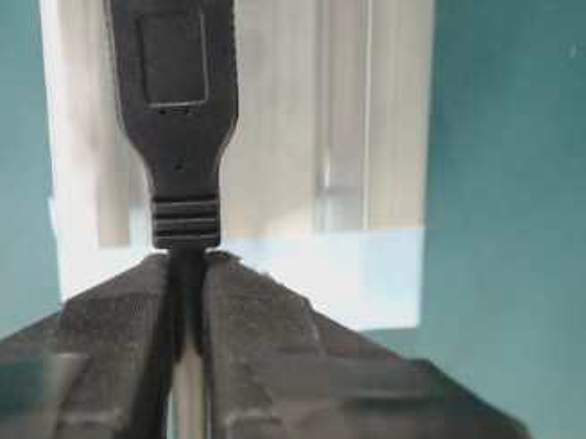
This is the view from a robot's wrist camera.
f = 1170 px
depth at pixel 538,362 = 24 cm.
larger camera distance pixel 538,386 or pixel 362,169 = Pixel 538,386.
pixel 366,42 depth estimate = 19 cm.
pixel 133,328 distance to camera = 12 cm.
